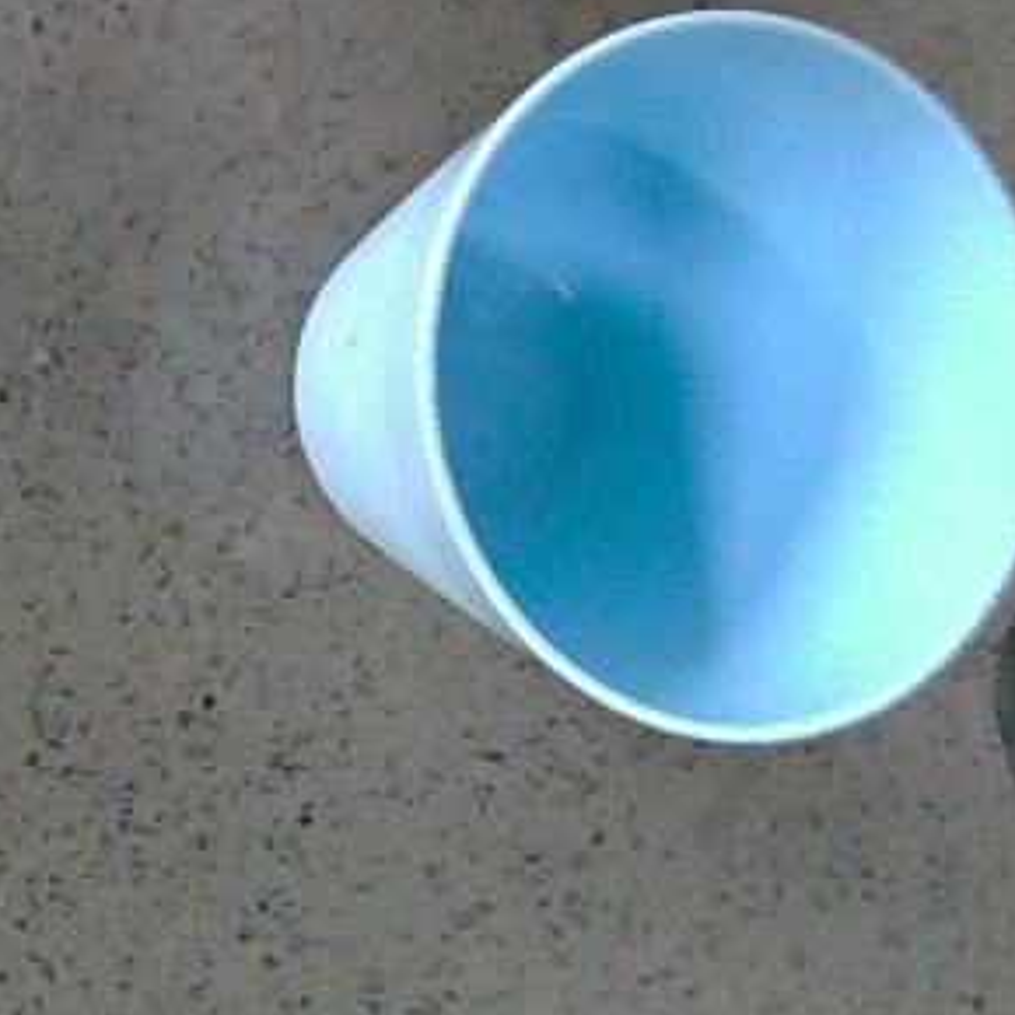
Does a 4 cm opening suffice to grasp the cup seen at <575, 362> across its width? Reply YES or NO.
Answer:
NO.
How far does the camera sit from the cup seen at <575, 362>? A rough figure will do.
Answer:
I'd say 9 in.
